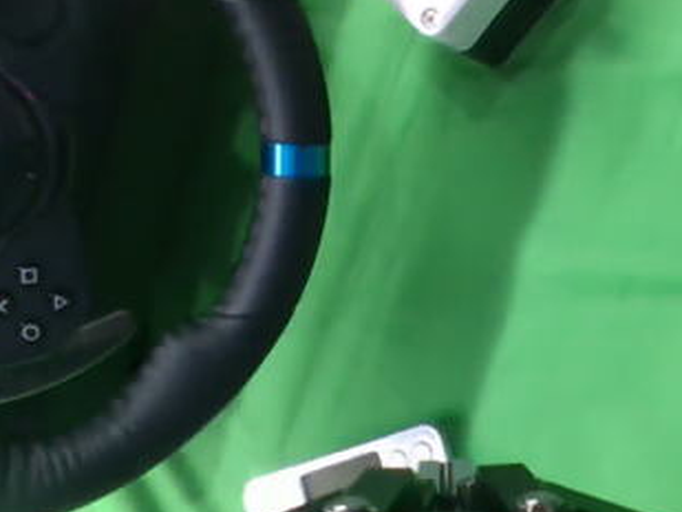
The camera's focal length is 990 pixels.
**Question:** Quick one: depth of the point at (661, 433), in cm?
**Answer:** Around 39.6 cm.

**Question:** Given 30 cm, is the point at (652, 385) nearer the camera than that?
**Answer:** No.

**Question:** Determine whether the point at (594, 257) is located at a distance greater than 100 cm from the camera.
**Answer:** No.

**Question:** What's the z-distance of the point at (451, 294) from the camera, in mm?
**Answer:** Around 444 mm.

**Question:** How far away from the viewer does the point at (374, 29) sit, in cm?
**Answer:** Around 46.9 cm.

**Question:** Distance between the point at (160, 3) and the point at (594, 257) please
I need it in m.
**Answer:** Around 0.214 m.

